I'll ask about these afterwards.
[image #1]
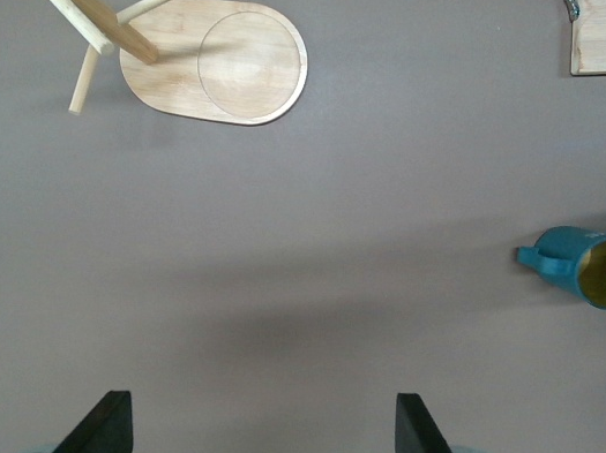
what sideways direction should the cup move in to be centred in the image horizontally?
Left.
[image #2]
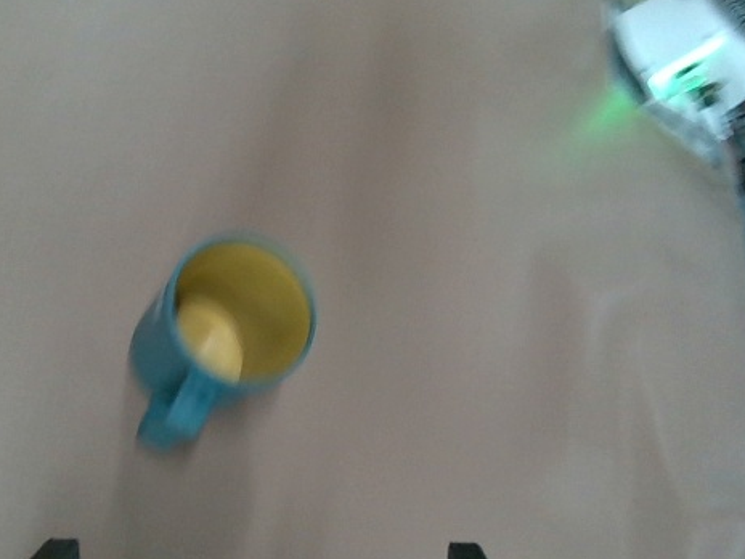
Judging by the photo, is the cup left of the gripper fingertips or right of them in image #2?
Left.
